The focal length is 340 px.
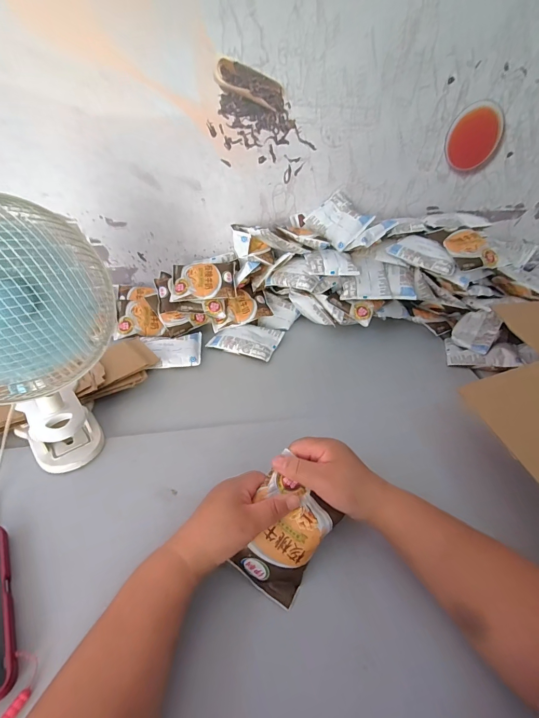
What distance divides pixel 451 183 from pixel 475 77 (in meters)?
0.184

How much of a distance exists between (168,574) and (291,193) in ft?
2.299

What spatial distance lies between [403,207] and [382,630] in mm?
789

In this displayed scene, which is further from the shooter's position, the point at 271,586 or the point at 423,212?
the point at 423,212

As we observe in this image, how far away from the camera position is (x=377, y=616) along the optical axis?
35.5cm

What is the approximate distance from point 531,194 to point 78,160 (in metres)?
0.980

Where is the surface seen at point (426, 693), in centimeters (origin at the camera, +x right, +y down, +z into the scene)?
(14.0, 29.9, 30.7)

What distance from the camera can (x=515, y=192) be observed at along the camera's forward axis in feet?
2.609

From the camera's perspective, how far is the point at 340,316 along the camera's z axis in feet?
2.301

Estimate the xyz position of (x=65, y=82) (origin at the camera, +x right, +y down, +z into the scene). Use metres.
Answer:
(-0.342, -0.464, 0.578)

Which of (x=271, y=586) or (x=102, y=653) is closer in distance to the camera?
(x=102, y=653)

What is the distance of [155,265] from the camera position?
30.50 inches

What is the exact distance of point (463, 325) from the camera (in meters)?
0.704

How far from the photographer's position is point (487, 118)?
2.274 ft

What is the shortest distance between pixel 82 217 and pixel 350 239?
1.771 ft

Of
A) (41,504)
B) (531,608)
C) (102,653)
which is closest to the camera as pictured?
(102,653)

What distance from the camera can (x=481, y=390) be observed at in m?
0.559

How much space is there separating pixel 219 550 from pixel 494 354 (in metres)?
0.599

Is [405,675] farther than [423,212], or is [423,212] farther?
[423,212]

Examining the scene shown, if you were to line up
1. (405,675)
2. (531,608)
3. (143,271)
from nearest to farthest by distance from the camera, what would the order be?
(531,608), (405,675), (143,271)

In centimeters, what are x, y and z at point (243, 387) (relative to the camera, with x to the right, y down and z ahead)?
(-4.6, 5.1, 61.0)

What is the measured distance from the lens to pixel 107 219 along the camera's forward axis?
0.698 metres

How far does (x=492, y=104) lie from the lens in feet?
2.226
